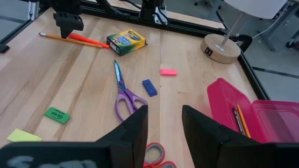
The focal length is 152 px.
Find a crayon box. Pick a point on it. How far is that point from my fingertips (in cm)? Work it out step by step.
Where the fingertips would meet: pixel (164, 110), depth ~ 10.9 cm
Crayon box: pixel (126, 42), depth ~ 45.8 cm
Forward = object depth - fingertip depth = 45.8 - 10.9 = 34.9 cm
Right of the fingertips ~ -8.2 cm
Down from the fingertips ~ -14.9 cm
Distance = sqrt(forward**2 + right**2 + down**2) = sqrt(34.9**2 + (-8.2)**2 + (-14.9)**2) = 38.8 cm
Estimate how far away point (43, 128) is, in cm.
27.9
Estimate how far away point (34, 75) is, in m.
0.350
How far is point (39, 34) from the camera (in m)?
0.443
